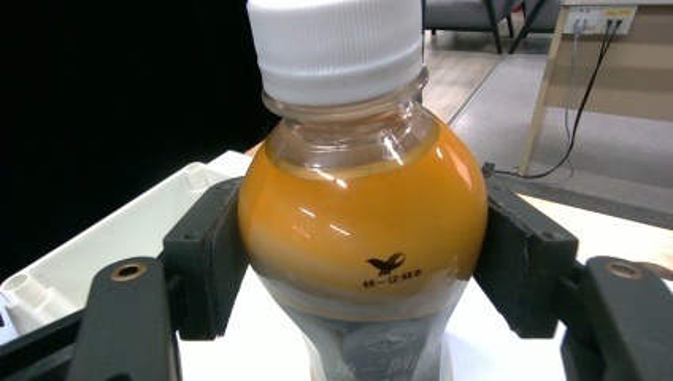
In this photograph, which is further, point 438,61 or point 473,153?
point 438,61

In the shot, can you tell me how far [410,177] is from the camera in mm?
69

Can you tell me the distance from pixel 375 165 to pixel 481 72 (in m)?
2.85

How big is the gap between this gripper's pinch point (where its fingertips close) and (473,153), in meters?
1.77

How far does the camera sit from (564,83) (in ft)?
4.04

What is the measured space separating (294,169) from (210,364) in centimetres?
26.8

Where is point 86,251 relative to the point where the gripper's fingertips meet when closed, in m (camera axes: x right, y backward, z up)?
(-0.229, -0.190, -0.048)

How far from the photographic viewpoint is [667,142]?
1601mm

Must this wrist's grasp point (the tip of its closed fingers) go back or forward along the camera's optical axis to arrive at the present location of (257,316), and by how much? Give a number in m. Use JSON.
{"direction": "forward", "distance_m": 0.195}

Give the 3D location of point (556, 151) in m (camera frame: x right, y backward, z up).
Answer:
(1.046, -1.626, 0.182)

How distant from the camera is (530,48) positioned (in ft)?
9.32

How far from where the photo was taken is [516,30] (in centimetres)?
314.9

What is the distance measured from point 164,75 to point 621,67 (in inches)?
58.60

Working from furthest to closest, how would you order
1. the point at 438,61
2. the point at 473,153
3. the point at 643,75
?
the point at 438,61 → the point at 473,153 → the point at 643,75

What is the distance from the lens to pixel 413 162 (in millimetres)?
70

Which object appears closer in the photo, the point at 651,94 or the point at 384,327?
the point at 384,327

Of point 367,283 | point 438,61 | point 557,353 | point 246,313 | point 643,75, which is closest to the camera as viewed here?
point 367,283

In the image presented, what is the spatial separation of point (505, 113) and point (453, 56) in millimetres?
1175

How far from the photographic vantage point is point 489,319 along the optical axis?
278 millimetres

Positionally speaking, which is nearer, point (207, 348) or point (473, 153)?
point (207, 348)

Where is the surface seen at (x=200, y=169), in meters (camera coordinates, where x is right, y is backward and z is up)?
(-0.144, -0.368, 0.022)

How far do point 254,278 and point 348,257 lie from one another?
0.30m

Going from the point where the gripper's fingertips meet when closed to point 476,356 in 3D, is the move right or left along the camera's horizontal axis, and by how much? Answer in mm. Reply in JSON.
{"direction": "right", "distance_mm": 97}

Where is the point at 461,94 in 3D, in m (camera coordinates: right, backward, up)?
(0.840, -2.305, 0.640)

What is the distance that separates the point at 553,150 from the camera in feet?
5.39

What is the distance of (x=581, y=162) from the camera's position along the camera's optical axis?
1564mm
